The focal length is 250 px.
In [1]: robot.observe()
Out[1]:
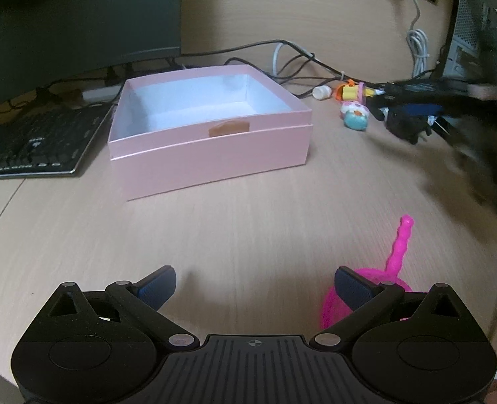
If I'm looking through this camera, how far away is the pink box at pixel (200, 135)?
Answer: 207 mm
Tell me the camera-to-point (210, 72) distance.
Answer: 343 mm
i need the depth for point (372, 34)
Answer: 395 mm
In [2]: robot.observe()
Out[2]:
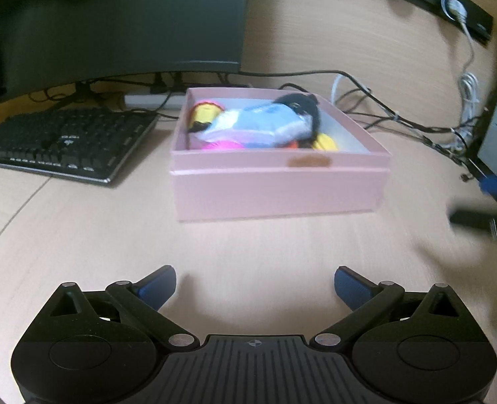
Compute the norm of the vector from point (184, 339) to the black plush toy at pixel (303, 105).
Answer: 277 mm
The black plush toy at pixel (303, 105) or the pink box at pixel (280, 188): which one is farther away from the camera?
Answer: the black plush toy
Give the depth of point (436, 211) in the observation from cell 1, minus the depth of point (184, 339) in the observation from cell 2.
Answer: 175 mm
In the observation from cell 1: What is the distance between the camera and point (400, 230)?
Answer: 210 mm
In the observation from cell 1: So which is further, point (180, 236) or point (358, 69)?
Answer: point (358, 69)
